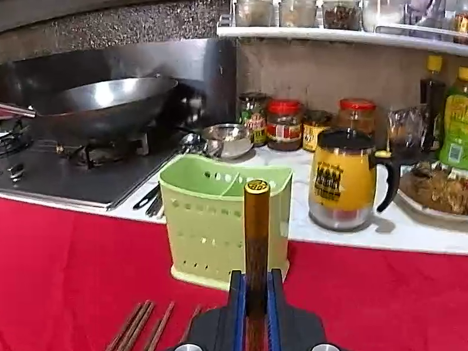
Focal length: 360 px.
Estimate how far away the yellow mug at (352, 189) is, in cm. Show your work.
Physical span ≈ 14.7 cm
Opposite edges: (347, 229), (361, 132)
Span in the image = √((361 - 347)² + (229 - 132)²) = 98 px
Distance = focal length × physical span / span in the image = 360 × 14.7 / 98 = 54.0 cm
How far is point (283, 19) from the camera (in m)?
0.70
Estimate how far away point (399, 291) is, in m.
0.41
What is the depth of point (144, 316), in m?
0.37
